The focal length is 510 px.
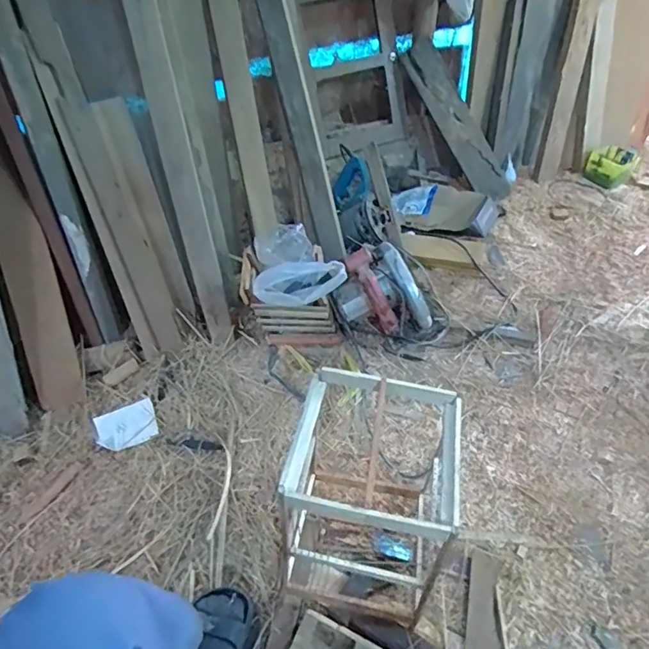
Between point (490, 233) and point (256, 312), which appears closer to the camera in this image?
point (256, 312)

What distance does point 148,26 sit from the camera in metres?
1.009

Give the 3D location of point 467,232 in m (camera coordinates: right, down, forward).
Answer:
(0.438, -0.281, 1.546)

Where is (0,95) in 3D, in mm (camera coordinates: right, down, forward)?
(-668, -473, 1042)

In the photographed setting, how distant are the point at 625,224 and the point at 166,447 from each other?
1535 mm

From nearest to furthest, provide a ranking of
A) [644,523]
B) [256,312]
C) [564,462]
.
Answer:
[644,523] < [564,462] < [256,312]

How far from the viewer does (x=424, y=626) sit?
0.821 metres

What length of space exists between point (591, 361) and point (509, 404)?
0.260m

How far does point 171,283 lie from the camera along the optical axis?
126.7cm

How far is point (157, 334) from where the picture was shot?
48.64 inches

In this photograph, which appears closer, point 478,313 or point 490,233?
point 478,313

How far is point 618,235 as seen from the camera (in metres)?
1.598

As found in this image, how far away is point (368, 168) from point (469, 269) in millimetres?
423

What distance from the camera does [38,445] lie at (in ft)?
3.606

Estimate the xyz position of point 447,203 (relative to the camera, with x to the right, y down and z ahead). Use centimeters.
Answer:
(39.5, -38.7, 162.2)

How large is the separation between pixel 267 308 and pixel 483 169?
36.16 inches

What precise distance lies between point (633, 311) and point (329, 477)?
3.142 ft

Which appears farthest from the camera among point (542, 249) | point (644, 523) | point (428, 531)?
point (542, 249)

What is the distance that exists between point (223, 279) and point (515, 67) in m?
1.178

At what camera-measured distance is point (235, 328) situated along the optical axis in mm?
1271

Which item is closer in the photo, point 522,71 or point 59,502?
point 59,502

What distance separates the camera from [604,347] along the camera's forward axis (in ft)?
4.161

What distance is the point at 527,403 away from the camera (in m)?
1.167
